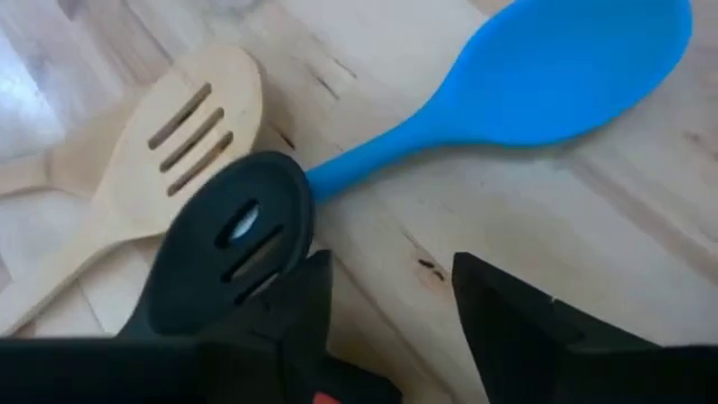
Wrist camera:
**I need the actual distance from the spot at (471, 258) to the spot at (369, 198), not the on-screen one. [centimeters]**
4.9 cm

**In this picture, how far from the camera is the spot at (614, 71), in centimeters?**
9.5 cm

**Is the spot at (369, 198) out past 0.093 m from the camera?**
yep

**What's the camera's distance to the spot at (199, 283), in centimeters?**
12.2 cm

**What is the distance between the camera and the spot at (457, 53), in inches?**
4.9 in

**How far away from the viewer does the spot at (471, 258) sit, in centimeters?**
9.6 cm

